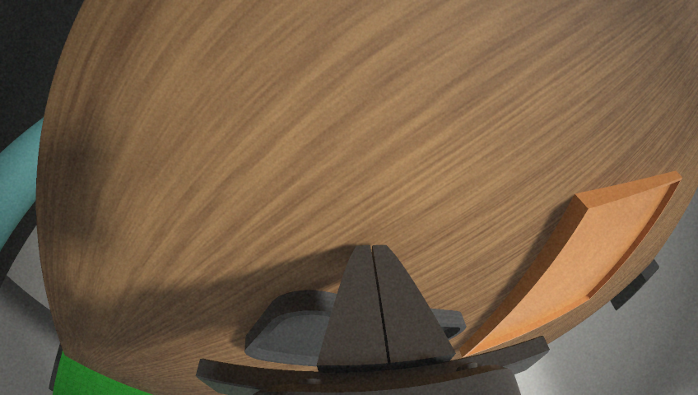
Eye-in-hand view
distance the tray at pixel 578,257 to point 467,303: 3.9 inches
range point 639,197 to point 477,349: 8.6 inches
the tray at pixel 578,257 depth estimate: 5.4 inches
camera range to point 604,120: 2.7 inches
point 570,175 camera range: 3.4 inches
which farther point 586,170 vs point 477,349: point 477,349
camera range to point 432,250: 4.0 inches
